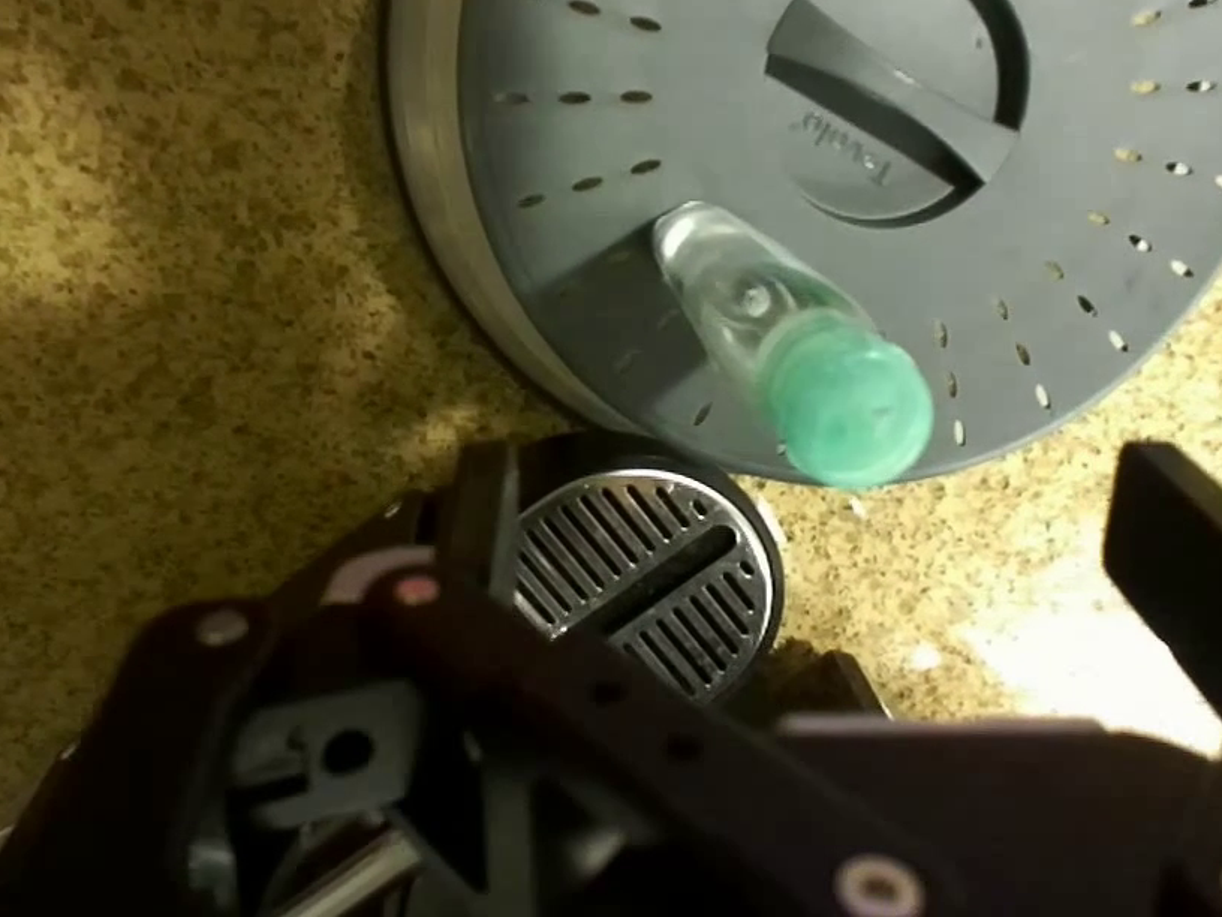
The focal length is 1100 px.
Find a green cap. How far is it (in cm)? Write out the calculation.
Pixel: (843, 387)
Opposite edges: (767, 361), (921, 450)
Span in the image = √((921 − 767)² + (450 − 361)²) = 178 px
Physical span ≈ 2.8 cm
Distance from the camera = focal length × physical span ÷ span in the image = 1100 × 2.8 ÷ 178 = 17.3 cm
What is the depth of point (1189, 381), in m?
0.391
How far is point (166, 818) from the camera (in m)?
0.084
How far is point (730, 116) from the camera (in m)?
0.264
